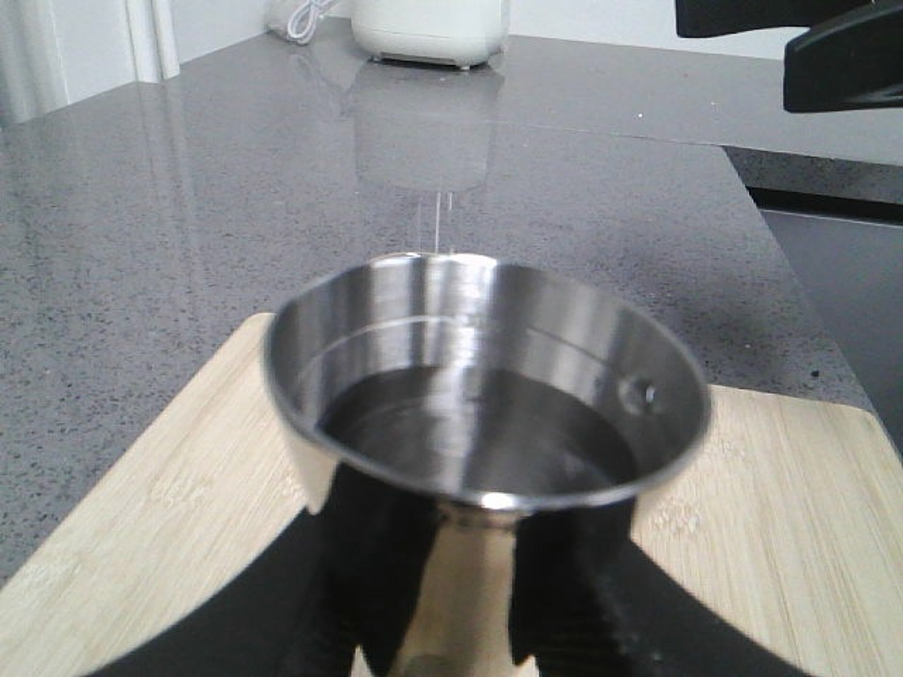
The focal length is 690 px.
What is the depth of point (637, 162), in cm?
64.1
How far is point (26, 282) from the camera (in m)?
0.377
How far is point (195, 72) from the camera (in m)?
0.817
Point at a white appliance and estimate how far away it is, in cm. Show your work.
Location: (459, 34)
Edge pixels: (354, 34), (507, 34)
Size in pixels = 507 - 354 = 153 px
Real size ≈ 20.4 cm
Distance = focal length · real size / size in pixels = 690 · 20.4 / 153 = 92.0 cm
